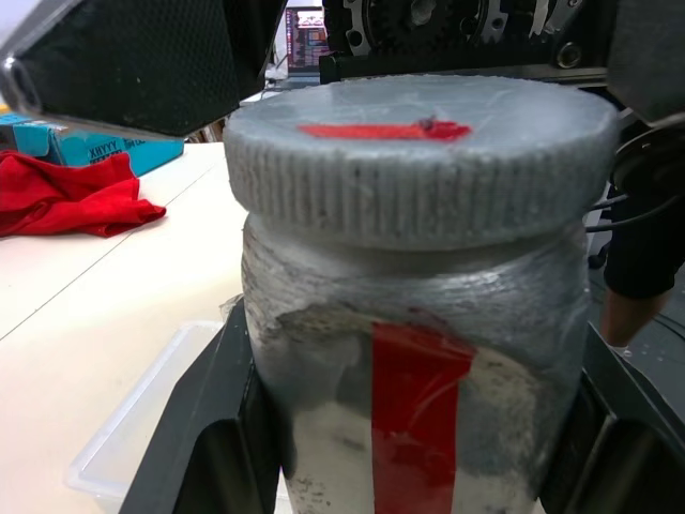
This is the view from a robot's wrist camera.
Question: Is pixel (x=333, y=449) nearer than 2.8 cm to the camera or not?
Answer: no

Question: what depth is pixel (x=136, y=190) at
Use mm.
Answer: 569 mm

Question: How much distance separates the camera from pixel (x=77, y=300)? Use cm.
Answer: 36.7 cm

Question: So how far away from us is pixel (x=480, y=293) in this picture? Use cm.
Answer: 5.3 cm

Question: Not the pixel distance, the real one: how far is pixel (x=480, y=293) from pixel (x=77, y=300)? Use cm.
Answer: 40.2 cm

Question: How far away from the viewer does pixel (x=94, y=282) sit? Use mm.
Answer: 393 mm

